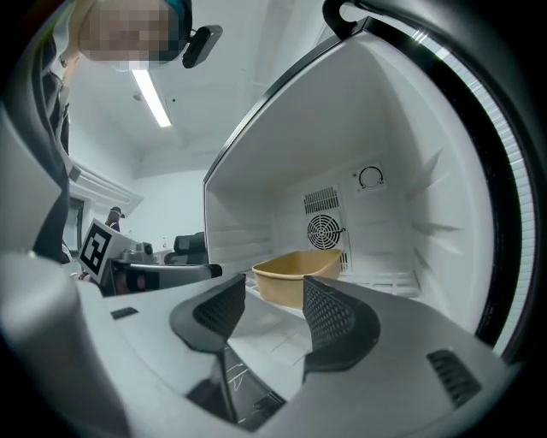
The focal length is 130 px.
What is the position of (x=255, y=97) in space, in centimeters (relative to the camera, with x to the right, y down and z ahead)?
(-30.5, -203.6, 176.6)

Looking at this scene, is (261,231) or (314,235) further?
(261,231)

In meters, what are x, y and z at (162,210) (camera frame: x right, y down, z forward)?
(-2.210, -0.093, 2.110)

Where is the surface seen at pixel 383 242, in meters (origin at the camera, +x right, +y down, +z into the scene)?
(0.204, 0.052, 0.195)

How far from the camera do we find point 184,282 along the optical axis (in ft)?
0.361

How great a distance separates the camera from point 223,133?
257.9cm

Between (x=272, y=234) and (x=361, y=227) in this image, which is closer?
(x=361, y=227)

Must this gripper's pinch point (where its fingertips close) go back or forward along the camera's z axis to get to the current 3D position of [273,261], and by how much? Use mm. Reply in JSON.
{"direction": "forward", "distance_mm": 134}

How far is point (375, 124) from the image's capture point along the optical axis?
0.392ft

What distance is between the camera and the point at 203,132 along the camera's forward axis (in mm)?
2367

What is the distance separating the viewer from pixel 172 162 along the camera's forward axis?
230.7 cm

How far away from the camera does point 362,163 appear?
0.722ft

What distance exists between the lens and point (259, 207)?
1.288 ft

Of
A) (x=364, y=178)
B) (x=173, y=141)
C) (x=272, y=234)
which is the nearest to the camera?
(x=364, y=178)

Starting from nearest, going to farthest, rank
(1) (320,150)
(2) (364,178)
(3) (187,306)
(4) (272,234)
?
(3) (187,306)
(1) (320,150)
(2) (364,178)
(4) (272,234)

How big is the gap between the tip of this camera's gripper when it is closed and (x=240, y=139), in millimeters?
174

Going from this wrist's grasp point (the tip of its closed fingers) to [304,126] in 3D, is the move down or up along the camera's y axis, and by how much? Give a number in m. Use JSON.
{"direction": "up", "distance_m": 0.167}

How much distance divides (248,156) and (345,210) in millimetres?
220

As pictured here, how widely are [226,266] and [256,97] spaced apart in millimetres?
2628

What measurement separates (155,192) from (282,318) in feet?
10.346

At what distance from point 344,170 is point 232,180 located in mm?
249

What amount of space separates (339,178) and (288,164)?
0.392 ft

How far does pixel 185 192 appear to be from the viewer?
7.512ft

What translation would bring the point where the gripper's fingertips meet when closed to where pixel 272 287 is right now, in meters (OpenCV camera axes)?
(0.005, 0.047, 0.056)

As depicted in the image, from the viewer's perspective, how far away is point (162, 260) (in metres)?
1.803

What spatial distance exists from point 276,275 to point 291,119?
19.4cm

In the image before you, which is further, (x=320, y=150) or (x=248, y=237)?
(x=248, y=237)
